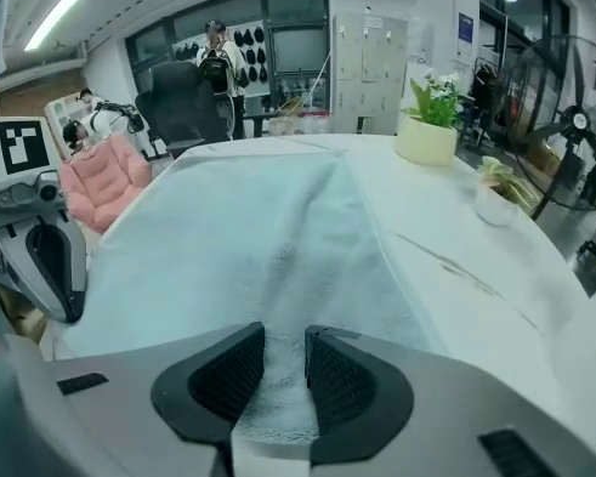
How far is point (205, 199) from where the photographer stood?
23.5cm

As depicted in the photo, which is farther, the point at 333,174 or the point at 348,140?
the point at 348,140

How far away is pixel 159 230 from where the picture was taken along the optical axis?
7.53 inches

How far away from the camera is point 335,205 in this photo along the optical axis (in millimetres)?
182

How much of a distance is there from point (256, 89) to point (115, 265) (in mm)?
3442

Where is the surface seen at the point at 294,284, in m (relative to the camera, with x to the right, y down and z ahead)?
(-0.002, 0.033, 0.130)

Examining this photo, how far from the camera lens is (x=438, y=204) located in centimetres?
21.7

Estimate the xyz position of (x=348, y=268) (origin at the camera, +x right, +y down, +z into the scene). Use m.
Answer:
(0.039, 0.023, 0.137)

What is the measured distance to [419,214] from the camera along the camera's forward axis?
202 millimetres

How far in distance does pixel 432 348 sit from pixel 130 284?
0.865 feet

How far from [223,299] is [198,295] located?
0.069ft

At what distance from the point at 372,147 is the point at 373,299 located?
0.365 metres

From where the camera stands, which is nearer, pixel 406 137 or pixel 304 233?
pixel 304 233

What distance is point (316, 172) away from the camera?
0.268 meters

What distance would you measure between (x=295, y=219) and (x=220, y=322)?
4.21 inches

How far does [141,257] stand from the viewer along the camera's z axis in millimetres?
159

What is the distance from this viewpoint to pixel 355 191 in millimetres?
216

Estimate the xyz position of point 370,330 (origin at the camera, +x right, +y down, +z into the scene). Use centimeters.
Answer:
(4.9, 6.2, 11.3)

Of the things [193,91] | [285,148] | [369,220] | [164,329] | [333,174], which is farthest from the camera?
[193,91]

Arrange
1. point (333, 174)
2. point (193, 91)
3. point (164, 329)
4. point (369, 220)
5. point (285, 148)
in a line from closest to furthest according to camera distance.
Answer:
point (164, 329) < point (369, 220) < point (333, 174) < point (285, 148) < point (193, 91)

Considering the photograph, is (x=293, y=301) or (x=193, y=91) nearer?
(x=293, y=301)

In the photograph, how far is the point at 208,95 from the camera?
895 mm

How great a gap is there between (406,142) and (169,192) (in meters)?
0.445
